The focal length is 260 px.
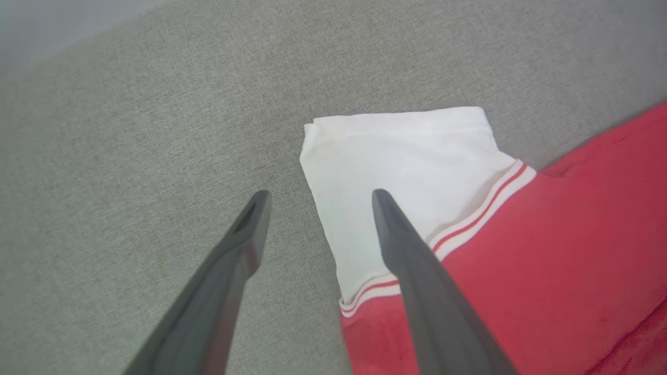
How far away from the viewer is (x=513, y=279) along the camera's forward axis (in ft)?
0.619

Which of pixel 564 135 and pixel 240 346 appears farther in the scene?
pixel 564 135

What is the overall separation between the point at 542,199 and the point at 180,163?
0.270 metres

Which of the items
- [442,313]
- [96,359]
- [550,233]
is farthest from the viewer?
[550,233]

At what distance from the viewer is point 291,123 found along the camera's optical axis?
7.10 inches

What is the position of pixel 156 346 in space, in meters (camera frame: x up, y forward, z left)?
(-0.035, 0.052, 0.038)

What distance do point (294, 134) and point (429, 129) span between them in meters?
0.098

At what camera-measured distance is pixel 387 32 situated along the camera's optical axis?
0.197 meters

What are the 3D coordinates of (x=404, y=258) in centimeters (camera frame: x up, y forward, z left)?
(-2.3, 7.5, -2.1)

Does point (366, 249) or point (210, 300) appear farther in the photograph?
point (366, 249)

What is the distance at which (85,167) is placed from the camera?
0.165 metres

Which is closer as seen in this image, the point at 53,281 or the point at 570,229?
the point at 53,281

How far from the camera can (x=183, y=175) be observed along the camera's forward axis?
170 mm

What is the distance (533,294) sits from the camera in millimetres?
190

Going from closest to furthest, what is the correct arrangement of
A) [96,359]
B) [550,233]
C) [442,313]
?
[442,313]
[96,359]
[550,233]

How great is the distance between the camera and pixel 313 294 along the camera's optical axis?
17.2 cm

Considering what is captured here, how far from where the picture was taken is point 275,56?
7.34 inches

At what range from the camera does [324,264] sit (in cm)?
17.4

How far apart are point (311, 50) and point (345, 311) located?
0.621ft

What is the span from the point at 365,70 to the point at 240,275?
0.168m

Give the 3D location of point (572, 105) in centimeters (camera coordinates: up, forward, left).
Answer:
(6.5, 20.8, -20.5)

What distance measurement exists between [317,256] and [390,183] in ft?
0.235

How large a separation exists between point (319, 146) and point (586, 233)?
229 millimetres
